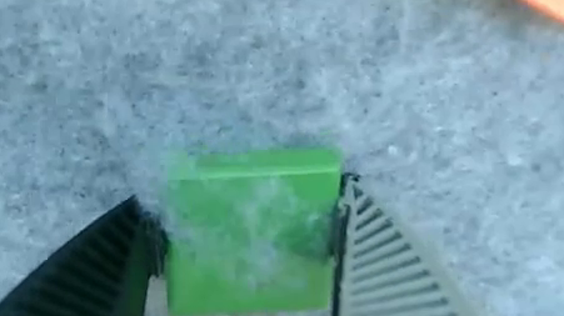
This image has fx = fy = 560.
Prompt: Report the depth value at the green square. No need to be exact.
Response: 111 mm.

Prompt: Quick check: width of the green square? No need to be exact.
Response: 32 mm.

